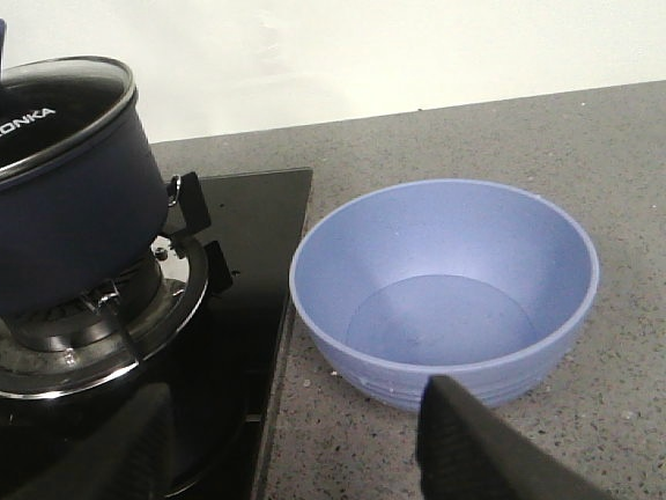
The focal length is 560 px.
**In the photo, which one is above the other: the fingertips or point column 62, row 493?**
The fingertips.

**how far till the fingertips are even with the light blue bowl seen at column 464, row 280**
9.4 inches.

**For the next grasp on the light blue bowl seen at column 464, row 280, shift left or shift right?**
Right.

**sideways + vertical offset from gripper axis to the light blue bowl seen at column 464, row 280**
Right 4.3 inches, down 2.6 inches.

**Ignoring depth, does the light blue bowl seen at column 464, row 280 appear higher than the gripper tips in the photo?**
Yes.

